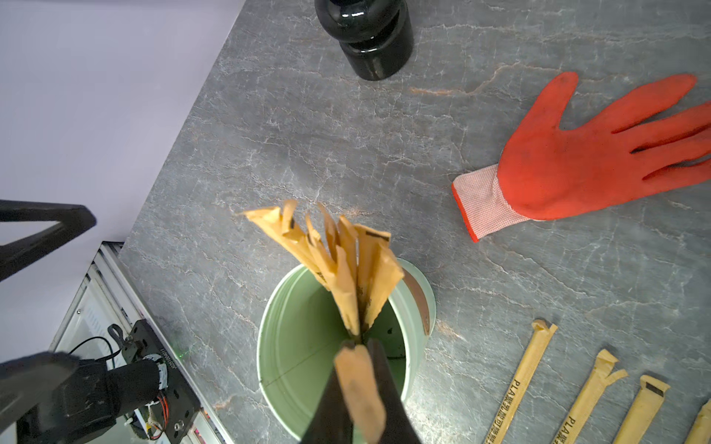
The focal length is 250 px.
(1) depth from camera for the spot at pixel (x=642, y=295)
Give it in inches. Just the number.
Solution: 8.5
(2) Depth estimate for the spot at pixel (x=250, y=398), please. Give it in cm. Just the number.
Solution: 34.6
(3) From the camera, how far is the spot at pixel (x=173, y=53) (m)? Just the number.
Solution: 0.449
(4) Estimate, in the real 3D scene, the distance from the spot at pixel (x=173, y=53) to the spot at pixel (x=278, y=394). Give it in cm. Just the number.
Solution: 55.3
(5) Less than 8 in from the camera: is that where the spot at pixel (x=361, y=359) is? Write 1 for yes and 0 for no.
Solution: 1
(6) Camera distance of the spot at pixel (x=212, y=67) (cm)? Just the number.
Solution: 48.3
